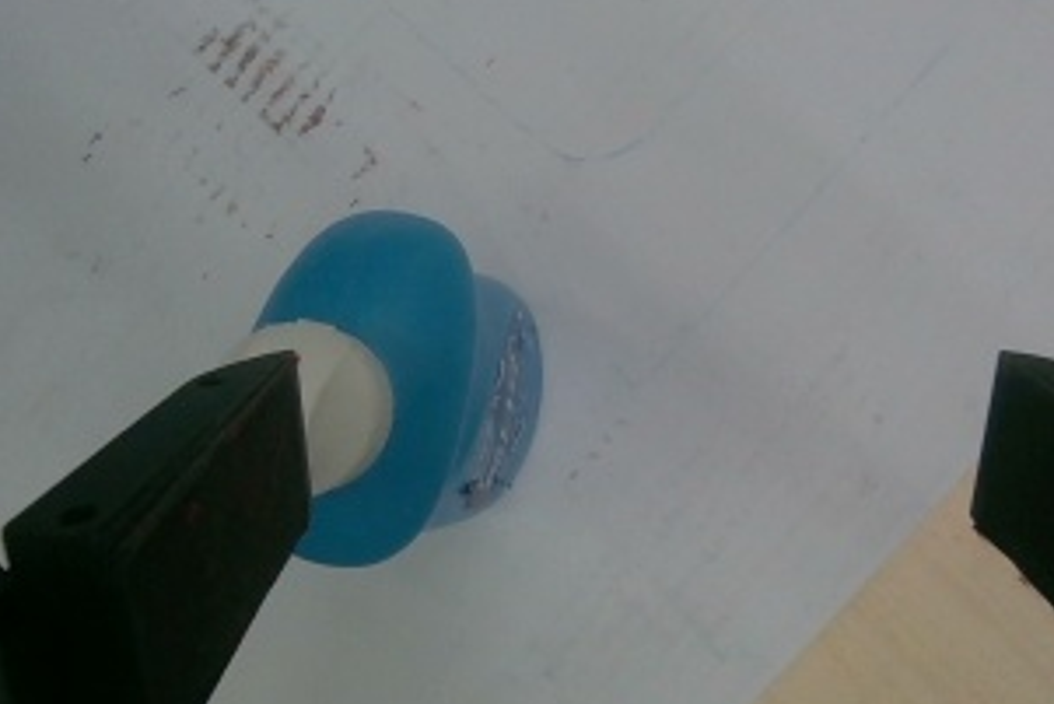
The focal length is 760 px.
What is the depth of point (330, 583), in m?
0.355
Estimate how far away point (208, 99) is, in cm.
37.5
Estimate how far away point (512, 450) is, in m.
0.300
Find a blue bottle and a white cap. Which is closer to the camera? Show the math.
Blue bottle: at (407, 330), depth ~ 17.7 cm
White cap: at (341, 373), depth ~ 15.2 cm
Comparison: 15.2 < 17.7
Closer: white cap
